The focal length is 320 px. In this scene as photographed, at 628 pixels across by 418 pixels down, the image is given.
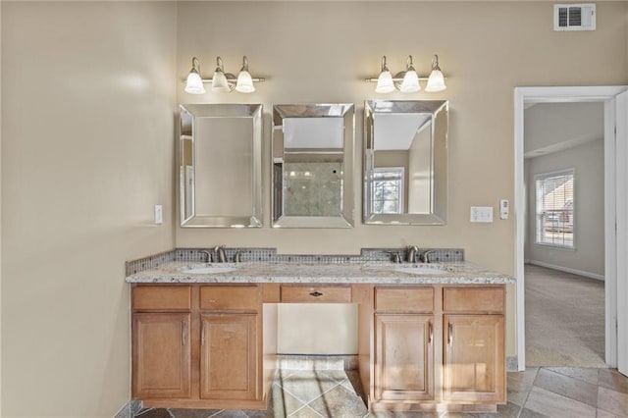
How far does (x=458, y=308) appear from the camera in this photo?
1882 mm

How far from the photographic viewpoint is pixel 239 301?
6.23ft

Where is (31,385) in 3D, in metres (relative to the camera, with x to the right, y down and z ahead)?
(-1.11, 0.69, 1.26)

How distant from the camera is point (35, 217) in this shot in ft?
4.19

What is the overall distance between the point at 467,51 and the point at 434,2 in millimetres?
455

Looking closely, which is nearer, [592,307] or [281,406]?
[281,406]

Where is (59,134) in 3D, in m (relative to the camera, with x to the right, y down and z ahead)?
(-1.10, -0.32, 1.39)

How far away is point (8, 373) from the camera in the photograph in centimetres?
118

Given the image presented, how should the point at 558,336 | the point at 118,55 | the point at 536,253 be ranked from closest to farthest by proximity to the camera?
the point at 118,55
the point at 558,336
the point at 536,253

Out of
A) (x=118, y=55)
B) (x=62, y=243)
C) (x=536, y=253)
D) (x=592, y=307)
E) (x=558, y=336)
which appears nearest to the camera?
(x=62, y=243)

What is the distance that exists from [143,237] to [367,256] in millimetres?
1572

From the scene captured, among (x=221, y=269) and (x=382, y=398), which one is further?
(x=221, y=269)

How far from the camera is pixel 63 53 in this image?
1415mm

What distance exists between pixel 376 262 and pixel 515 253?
3.48 ft

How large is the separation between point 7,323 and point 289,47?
2322mm

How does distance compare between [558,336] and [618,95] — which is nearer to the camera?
[618,95]

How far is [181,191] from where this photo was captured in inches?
97.7

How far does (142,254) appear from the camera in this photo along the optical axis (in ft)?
6.73

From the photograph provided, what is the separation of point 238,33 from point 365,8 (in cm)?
100

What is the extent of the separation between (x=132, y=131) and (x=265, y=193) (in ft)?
3.20

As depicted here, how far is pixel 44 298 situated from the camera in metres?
1.32

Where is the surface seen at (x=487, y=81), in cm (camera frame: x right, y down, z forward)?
(132, -97, 246)

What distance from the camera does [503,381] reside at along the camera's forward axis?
187 centimetres
